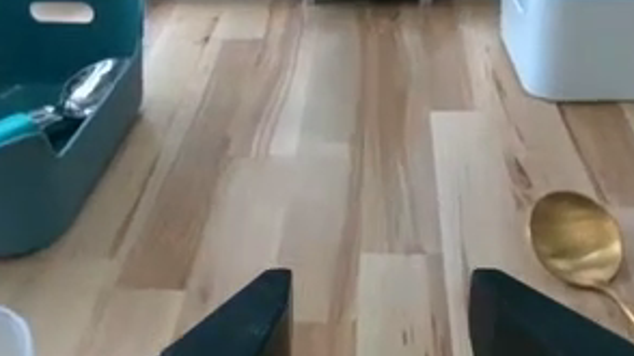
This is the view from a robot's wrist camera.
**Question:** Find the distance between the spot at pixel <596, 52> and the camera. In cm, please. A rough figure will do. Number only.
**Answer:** 45

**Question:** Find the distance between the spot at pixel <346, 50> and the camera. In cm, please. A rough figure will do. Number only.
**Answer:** 56

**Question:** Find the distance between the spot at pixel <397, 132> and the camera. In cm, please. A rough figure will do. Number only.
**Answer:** 47

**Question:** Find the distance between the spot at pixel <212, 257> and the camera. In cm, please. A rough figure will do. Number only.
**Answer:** 38

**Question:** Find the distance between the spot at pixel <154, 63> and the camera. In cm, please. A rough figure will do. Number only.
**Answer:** 56

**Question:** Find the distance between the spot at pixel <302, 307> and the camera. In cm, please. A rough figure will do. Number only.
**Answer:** 35

